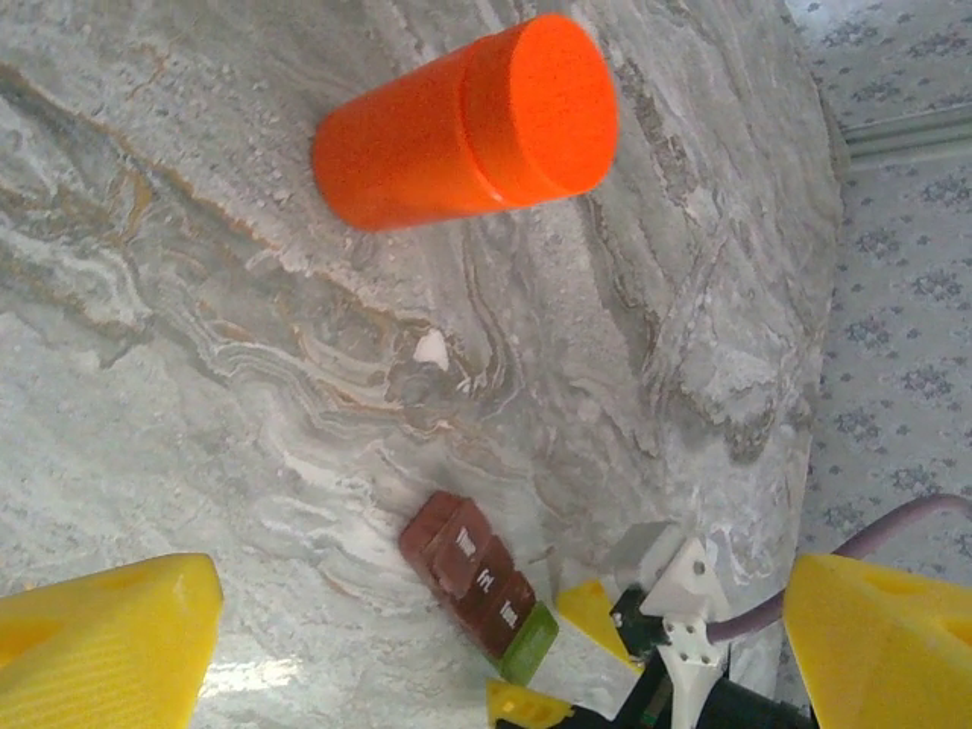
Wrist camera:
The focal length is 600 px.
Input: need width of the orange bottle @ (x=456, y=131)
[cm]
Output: Approximately 4.9 cm.
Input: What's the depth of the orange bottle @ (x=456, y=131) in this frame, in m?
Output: Estimated at 0.173 m.
